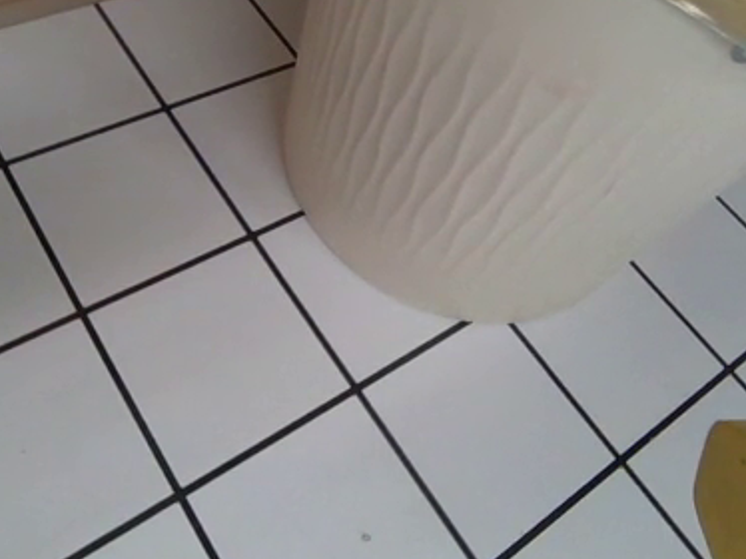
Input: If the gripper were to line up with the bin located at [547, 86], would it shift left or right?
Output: Right.
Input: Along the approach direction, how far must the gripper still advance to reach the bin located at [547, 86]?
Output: About 0.207 meters.
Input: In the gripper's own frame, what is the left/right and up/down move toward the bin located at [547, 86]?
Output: 0.088 meters right; 0.030 meters down.
